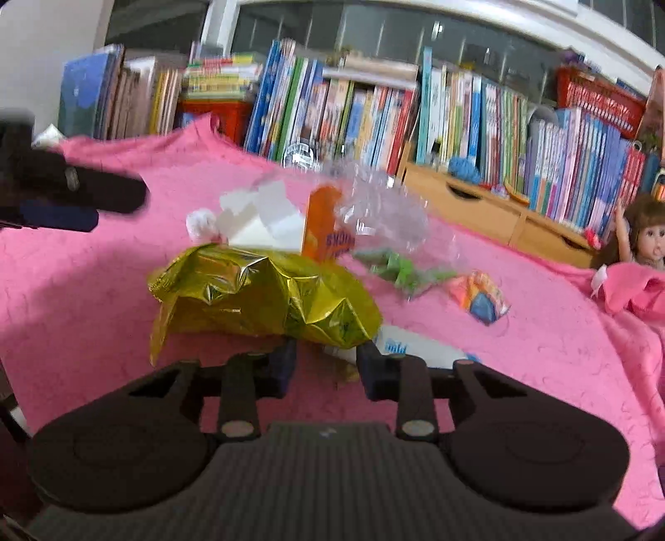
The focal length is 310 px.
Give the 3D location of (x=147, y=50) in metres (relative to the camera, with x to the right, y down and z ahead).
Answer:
(-0.539, -0.642, 0.626)

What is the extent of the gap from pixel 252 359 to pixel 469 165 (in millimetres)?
553

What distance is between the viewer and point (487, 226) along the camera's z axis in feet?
1.681

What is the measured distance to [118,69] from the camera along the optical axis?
0.426 meters

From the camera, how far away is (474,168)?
51.0cm

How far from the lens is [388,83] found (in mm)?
517

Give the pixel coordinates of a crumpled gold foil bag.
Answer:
(258, 291)

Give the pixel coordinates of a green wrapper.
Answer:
(399,266)

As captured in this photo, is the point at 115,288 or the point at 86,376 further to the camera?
the point at 115,288

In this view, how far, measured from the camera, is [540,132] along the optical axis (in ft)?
1.392

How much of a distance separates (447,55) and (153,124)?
0.780 metres

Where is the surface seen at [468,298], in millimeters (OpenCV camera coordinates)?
(133, 29, 277)

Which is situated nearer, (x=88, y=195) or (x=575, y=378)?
(x=88, y=195)

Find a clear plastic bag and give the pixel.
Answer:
(382, 208)

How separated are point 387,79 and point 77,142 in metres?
0.593

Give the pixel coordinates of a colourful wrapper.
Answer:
(478,296)

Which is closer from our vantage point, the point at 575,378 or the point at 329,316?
the point at 329,316

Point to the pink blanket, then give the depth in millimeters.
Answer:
(83, 291), 190 millimeters

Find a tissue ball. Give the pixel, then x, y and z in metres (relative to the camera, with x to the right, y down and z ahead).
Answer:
(202, 223), at (-0.126, -0.043, 0.285)

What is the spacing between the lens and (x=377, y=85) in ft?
1.759

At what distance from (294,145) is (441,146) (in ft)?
1.006

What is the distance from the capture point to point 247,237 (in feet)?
0.966

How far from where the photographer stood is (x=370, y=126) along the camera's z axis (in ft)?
1.898
